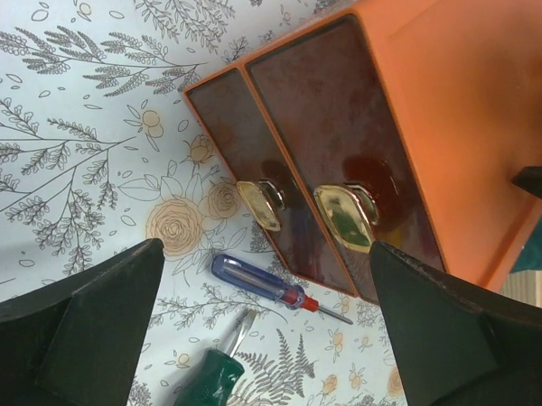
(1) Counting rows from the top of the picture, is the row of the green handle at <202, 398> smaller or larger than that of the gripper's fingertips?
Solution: Larger
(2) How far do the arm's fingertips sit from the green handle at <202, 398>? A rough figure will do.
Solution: ~14 cm
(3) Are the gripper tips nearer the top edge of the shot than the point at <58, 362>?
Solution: Yes
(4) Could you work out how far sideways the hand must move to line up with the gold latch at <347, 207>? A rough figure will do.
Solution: Right 4 cm
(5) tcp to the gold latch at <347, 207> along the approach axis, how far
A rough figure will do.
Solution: ~2 cm
